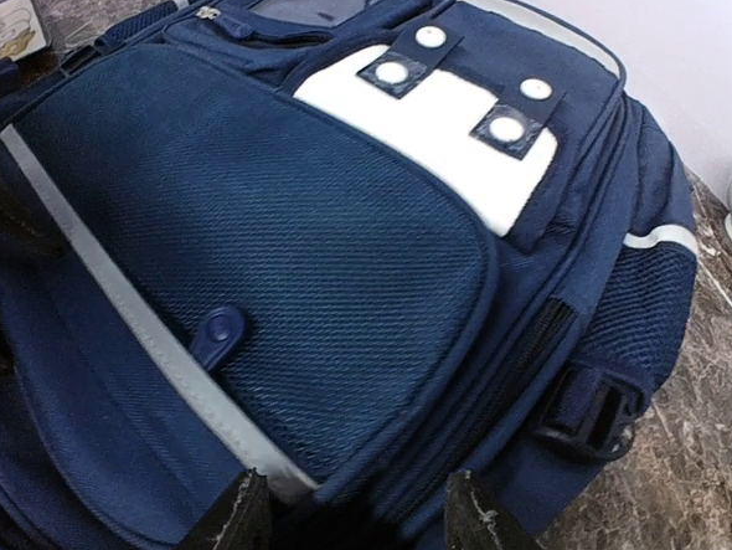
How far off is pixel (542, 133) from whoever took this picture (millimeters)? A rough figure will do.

Its depth is about 166 mm.

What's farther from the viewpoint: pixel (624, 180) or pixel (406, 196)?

Farther: pixel (624, 180)

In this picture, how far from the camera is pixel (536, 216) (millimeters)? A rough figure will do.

Estimated at 147 mm.

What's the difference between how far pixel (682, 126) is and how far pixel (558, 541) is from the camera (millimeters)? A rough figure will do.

199 mm behind.

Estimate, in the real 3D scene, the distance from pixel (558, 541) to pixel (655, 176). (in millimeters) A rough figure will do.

The distance is about 184 mm.

